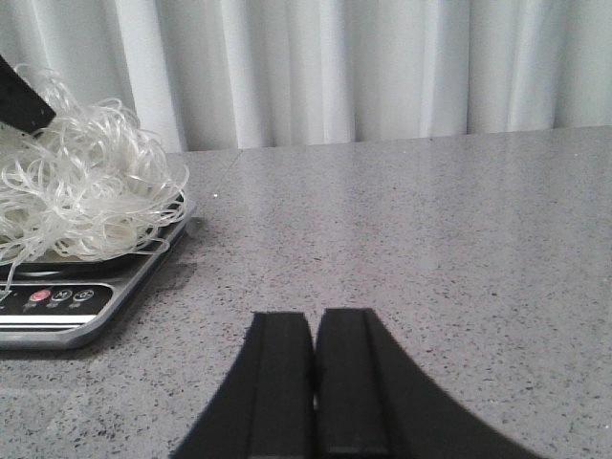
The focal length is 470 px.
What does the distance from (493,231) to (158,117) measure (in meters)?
0.511

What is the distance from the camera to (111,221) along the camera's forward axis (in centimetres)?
31.9

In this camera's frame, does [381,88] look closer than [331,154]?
No

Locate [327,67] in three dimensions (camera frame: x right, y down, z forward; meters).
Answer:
(0.034, -0.211, 0.659)

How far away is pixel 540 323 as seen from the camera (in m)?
0.273

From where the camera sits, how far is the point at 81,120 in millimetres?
342

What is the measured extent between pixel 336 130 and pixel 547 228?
1.213ft

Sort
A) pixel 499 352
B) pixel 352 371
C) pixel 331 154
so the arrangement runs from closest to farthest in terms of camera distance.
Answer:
1. pixel 352 371
2. pixel 499 352
3. pixel 331 154

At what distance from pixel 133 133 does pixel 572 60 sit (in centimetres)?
60.5

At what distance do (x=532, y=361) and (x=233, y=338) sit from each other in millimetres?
163

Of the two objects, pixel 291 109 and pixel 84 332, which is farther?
pixel 291 109

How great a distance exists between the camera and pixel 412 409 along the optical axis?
2.77 inches

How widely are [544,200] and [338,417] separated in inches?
16.79

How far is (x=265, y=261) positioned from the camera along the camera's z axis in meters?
0.368

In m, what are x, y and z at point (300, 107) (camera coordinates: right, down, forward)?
(-0.003, -0.166, 0.704)

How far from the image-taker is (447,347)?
25.9cm

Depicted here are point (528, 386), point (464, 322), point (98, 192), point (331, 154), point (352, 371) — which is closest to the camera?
point (352, 371)

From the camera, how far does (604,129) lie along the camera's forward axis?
2.125ft

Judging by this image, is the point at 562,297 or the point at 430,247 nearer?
the point at 562,297

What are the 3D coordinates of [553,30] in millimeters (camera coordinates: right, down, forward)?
(331, -249, 629)

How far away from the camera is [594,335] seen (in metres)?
0.260

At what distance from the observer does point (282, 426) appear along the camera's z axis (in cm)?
7.0

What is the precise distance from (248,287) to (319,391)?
25.5 cm
